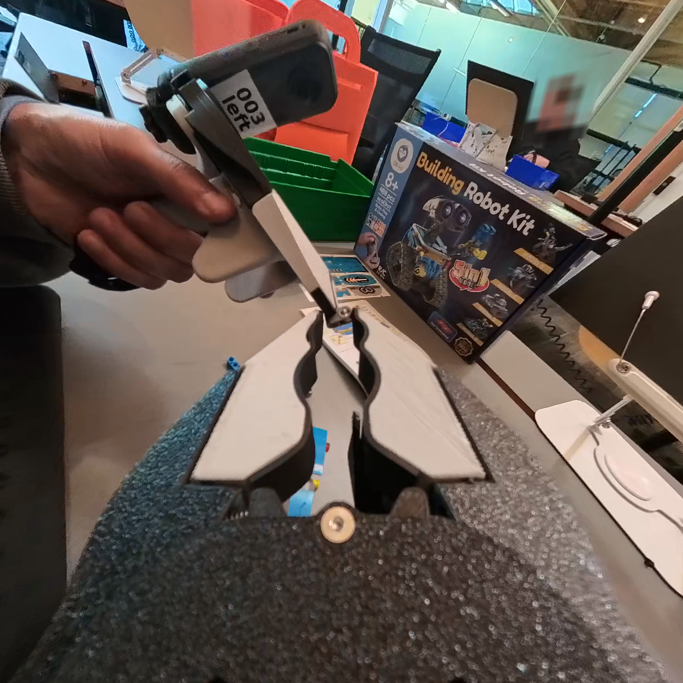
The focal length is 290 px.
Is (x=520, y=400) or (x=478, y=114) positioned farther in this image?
(x=478, y=114)

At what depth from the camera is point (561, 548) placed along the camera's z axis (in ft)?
0.17

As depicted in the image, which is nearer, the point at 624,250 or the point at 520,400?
the point at 624,250

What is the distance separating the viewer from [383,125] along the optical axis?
1106 mm

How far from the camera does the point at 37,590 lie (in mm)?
152

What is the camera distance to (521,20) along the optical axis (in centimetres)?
335.5

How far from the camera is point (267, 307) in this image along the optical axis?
1.288 ft

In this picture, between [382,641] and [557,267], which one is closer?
[382,641]

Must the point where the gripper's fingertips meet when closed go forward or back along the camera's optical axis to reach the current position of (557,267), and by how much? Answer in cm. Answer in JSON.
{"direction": "forward", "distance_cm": 17.6}

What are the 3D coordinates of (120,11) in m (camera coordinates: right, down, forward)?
(-1.421, -2.124, 1.845)

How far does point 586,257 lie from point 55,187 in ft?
4.98

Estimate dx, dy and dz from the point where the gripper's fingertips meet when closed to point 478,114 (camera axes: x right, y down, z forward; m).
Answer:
(0.833, -1.363, 1.586)

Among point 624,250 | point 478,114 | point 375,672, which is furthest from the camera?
point 478,114

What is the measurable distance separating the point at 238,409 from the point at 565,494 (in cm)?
42.5

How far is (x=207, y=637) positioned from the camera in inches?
1.56

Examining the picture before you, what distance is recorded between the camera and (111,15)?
1.86 meters

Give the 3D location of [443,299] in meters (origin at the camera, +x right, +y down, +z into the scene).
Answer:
(0.163, -0.067, 0.460)

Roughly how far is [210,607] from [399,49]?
158.4cm

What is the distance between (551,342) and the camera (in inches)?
83.76

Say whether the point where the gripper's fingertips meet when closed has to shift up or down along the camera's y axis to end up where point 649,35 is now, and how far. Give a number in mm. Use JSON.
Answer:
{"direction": "up", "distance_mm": 2610}

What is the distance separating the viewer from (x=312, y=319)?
0.395ft

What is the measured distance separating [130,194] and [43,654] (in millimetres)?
198

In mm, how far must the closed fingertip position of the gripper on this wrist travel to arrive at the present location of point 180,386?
203

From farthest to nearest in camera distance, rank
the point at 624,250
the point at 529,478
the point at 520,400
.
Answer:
the point at 520,400 > the point at 624,250 > the point at 529,478

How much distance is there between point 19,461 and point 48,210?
6.16 inches

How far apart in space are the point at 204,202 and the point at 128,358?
0.674 ft

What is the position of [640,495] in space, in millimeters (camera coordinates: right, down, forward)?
(380, 195, 364)
